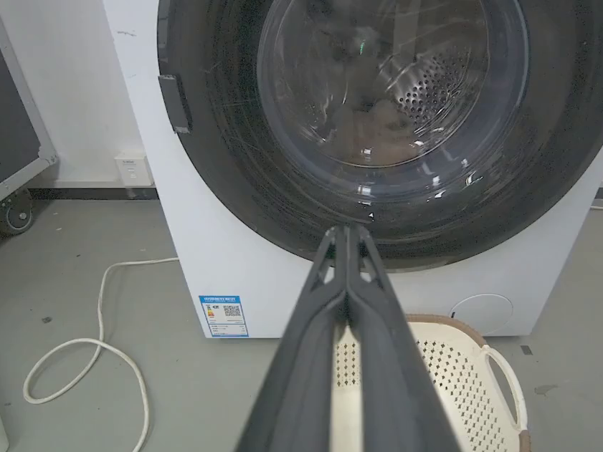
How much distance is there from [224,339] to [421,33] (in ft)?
2.061

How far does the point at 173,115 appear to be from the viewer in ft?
1.313

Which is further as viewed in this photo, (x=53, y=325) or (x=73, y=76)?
(x=73, y=76)

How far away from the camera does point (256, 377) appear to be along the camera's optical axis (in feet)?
2.119

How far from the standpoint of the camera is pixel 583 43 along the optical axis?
300 mm

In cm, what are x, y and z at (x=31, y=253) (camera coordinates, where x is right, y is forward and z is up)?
(-72.6, 103.6, -7.5)

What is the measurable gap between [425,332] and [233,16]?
495mm

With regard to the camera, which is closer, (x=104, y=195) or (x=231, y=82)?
(x=231, y=82)

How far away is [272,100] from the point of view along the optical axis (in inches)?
17.29

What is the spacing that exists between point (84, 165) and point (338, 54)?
3.457ft

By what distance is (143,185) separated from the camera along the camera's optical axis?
3.874ft

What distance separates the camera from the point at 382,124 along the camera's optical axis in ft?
1.495

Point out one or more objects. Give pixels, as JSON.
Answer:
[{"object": "glass", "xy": [429, 90]}]

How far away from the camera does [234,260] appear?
1.860ft

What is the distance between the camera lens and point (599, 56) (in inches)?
11.76

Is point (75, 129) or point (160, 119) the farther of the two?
point (75, 129)

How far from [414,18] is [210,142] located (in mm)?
273

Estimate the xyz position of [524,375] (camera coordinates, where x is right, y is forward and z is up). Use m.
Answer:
(0.400, 0.583, -0.273)
